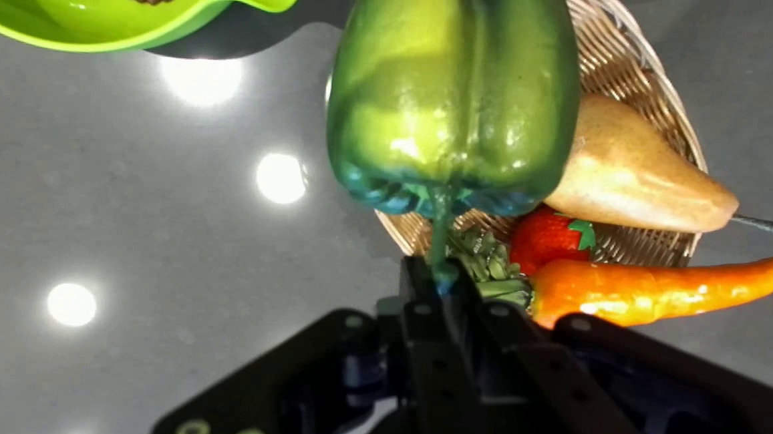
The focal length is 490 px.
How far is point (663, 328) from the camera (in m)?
0.356
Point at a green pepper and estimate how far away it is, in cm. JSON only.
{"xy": [453, 100], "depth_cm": 13.5}
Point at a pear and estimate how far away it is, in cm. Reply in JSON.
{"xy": [637, 174], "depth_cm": 24.0}
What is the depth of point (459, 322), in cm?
13.9
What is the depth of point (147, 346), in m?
0.377
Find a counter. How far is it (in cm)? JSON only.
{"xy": [186, 374], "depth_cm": 38.4}
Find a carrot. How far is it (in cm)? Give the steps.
Pixel: (647, 290)
Edges: (652, 267), (653, 322)
Apparent size = √((653 − 652)² + (322 − 267)²) = 55 px
Actual size ≈ 2.9 cm
Depth = focal length × actual size / apparent size = 490 × 2.9 / 55 = 25.8 cm
